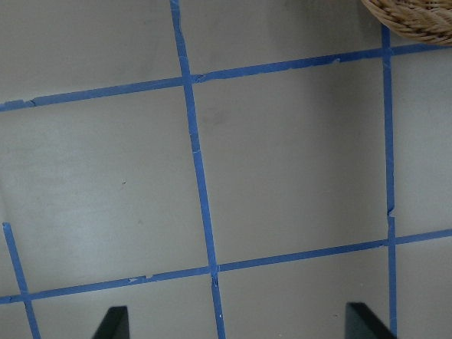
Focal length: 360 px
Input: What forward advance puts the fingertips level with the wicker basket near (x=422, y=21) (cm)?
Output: 22.0 centimeters
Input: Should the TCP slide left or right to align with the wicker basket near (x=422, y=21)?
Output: right
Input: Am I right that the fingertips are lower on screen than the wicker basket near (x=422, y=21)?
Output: yes
